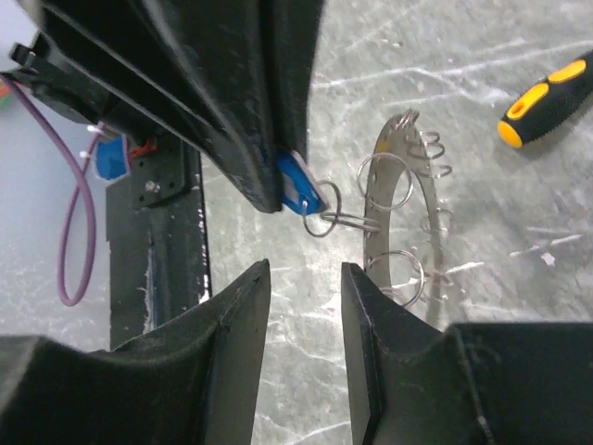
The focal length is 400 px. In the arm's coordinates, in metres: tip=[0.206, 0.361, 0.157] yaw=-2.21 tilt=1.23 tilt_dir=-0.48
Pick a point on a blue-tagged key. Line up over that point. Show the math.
Blue-tagged key: pixel (301, 189)
Where the gripper would land: (404, 310)
Gap right in the image ≈ 0.019 m, ignoring height (the point only appears left of the landing spot because of the viewpoint)
Gap up in the image ≈ 0.015 m
Image right, in the arm's axes = (cos(yaw), sin(yaw)) = (cos(-2.21), sin(-2.21)) = (-0.597, -0.803)
Image up, in the arm's axes = (-sin(yaw), cos(yaw)) = (0.803, -0.597)
Move = gap right × image right + gap up × image up = 0.019 × (-0.597, -0.803) + 0.015 × (0.803, -0.597) = (0.001, -0.024) m
New position = tip + move = (0.206, 0.361) + (0.001, -0.024) = (0.207, 0.337) m
Length of the move = √(0.001² + (-0.024)²) = 0.024 m
Already lined up (within 0.02 m)? 0.024 ≥ 0.02, so no
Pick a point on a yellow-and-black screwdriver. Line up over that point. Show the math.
Yellow-and-black screwdriver: pixel (555, 96)
Where the gripper would land: (404, 310)
Gap right in the image ≈ 0.109 m
Gap up in the image ≈ 0.118 m
Image right, in the arm's axes = (cos(yaw), sin(yaw)) = (cos(-2.21), sin(-2.21)) = (-0.597, -0.803)
Image up, in the arm's axes = (-sin(yaw), cos(yaw)) = (0.803, -0.597)
Move = gap right × image right + gap up × image up = 0.109 × (-0.597, -0.803) + 0.118 × (0.803, -0.597) = (0.030, -0.158) m
New position = tip + move = (0.206, 0.361) + (0.030, -0.158) = (0.236, 0.203) m
Length of the move = √(0.030² + (-0.158)²) = 0.161 m
Already lined up (within 0.02 m)? 0.161 ≥ 0.02, so no
